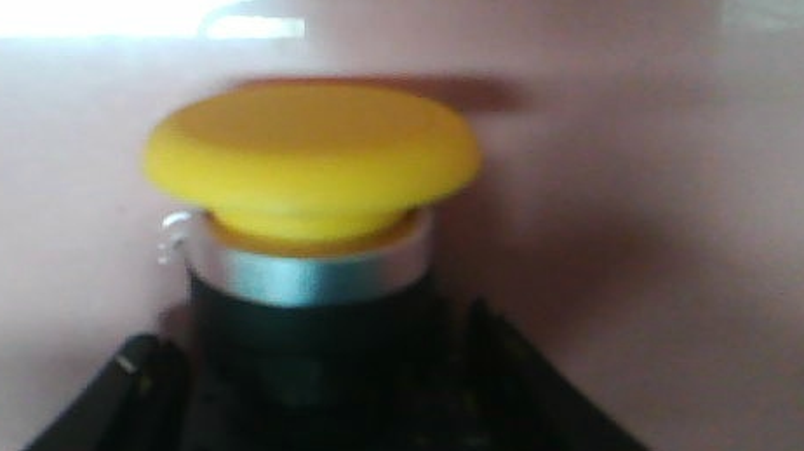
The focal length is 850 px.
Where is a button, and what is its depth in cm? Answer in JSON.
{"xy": [310, 197], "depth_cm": 9.1}
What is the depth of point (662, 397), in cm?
12.9
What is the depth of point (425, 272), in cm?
10.2
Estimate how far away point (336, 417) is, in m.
0.099
